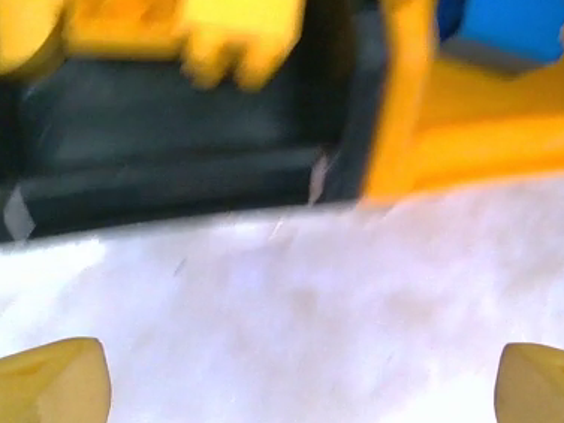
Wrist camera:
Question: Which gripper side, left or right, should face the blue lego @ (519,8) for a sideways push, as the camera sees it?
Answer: Right.

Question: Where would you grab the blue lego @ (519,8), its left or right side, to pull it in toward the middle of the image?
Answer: Left.

